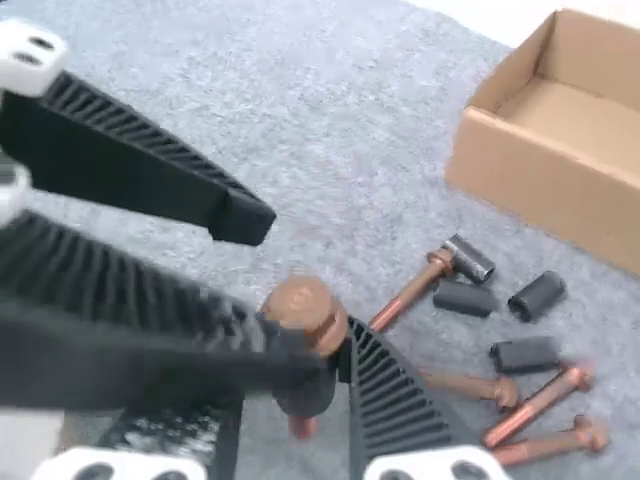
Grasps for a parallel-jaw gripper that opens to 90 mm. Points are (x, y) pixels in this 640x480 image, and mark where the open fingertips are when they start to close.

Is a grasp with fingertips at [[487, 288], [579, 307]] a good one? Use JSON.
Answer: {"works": false, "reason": "blocked"}

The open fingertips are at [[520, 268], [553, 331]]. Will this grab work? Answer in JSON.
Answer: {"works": true}

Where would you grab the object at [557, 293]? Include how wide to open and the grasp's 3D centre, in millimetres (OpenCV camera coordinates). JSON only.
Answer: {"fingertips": [[512, 277], [561, 322]], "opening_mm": 39, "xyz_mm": [132, 38, 291]}

